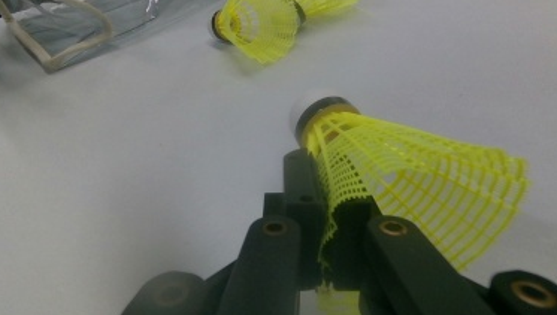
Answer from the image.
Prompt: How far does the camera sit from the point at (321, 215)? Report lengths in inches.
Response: 3.0

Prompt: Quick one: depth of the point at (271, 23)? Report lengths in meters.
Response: 0.268

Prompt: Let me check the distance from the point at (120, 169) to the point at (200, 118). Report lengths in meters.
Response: 0.059

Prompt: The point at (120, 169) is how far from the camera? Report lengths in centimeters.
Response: 19.7

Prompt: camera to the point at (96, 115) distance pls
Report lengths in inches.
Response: 9.6

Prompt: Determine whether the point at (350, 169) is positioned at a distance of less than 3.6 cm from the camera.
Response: No.

